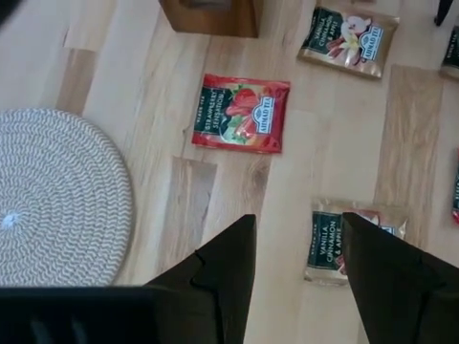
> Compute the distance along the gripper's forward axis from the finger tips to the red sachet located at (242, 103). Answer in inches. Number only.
6.8
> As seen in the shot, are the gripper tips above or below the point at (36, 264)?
above
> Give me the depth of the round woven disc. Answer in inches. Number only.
10.0
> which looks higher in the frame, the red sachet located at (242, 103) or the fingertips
the red sachet located at (242, 103)
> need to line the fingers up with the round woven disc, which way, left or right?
left
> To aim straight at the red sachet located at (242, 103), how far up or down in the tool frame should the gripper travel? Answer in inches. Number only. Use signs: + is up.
+0.9
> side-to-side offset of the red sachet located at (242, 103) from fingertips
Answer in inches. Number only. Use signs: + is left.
+1.4
